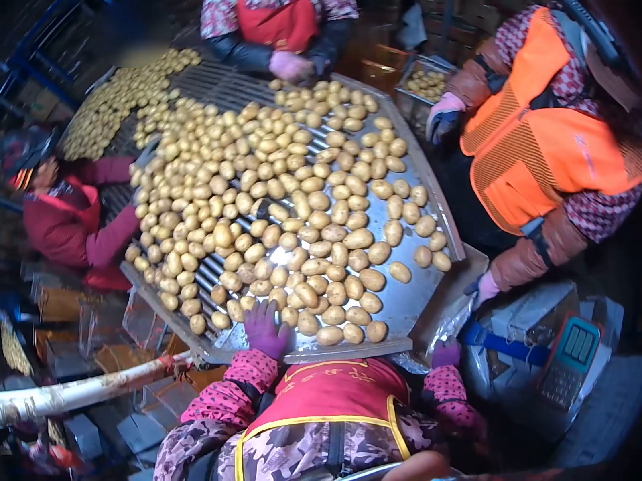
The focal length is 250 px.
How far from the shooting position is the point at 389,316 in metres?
0.61

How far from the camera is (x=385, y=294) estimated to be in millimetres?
630

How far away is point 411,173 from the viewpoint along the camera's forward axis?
26.39 inches

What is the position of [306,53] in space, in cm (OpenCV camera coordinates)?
(-3.6, -66.3, 69.2)

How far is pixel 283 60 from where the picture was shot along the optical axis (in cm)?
60.2

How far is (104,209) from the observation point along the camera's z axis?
2.216ft

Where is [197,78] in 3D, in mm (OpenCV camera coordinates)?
(-534, -734, 827)

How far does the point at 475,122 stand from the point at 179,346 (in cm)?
123.2

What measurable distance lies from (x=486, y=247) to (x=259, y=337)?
833 millimetres

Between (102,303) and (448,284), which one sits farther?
(102,303)

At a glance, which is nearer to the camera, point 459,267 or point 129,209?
point 129,209

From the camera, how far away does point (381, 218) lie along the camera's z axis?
26.33 inches

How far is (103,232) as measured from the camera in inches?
20.82

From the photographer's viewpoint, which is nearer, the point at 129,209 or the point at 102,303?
the point at 129,209

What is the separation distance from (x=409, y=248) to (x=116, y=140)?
129.0cm

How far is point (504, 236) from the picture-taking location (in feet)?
2.02

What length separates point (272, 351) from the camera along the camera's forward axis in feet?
1.72

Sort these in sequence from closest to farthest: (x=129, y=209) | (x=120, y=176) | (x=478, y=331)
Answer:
(x=129, y=209), (x=120, y=176), (x=478, y=331)

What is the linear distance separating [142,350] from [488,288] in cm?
125.3

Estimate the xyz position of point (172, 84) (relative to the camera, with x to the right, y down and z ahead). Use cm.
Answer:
(-66.9, -73.6, 82.0)

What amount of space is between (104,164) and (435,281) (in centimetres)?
118.6

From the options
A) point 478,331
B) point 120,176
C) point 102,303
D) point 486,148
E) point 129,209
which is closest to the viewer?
point 486,148

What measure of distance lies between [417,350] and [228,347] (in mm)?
641
